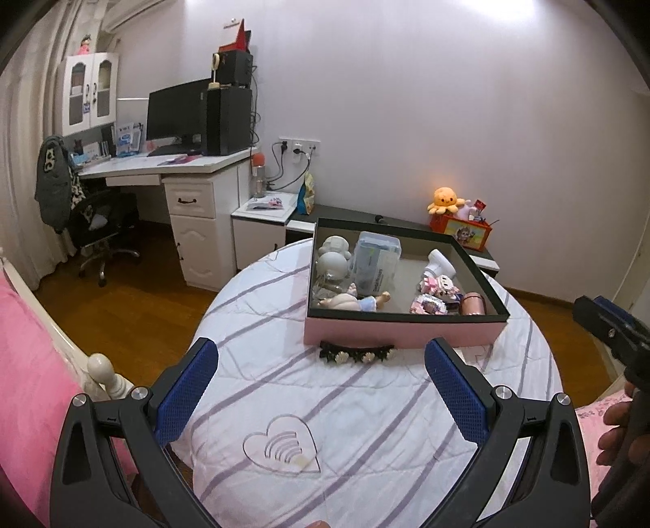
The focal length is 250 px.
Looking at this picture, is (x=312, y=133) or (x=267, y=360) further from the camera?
(x=312, y=133)

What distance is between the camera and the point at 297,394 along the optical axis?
0.744 feet

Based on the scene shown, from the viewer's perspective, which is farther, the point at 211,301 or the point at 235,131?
the point at 211,301

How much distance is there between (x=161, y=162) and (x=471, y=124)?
1.700 metres

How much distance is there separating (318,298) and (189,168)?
971mm

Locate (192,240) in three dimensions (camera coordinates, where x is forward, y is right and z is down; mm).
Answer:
(1164, -646, -136)

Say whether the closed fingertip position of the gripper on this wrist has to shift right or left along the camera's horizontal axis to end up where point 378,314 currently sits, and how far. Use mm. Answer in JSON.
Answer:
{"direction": "right", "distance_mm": 64}

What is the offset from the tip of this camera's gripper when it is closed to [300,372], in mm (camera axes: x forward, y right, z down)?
(120, -19, 77)

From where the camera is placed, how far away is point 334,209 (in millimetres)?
1441

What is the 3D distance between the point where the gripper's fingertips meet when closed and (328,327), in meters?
0.142

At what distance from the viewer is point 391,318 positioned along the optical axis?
0.261 metres

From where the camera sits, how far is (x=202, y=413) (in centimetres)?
19.2

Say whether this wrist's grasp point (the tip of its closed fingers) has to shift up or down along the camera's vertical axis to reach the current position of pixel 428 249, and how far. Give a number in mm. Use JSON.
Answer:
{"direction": "up", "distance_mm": 70}

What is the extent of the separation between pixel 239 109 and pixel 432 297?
50.22 inches

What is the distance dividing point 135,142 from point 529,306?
11.041ft

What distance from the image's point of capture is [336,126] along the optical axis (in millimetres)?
1229

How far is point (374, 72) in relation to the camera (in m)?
1.013

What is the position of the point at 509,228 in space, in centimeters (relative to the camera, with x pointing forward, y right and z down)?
(130.5, 128.0, -25.7)

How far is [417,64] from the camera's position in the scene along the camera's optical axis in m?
0.933

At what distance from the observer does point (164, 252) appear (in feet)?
5.250

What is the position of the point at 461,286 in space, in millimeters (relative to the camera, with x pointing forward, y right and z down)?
(398, 257, 36)

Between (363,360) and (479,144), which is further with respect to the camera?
(479,144)

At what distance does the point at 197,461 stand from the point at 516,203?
184.2 cm

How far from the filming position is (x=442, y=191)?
1.183 metres

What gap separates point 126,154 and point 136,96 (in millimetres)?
497

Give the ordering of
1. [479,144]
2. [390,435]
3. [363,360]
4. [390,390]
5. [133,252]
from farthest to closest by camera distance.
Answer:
[133,252], [479,144], [363,360], [390,390], [390,435]

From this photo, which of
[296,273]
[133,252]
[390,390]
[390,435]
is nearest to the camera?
[390,435]
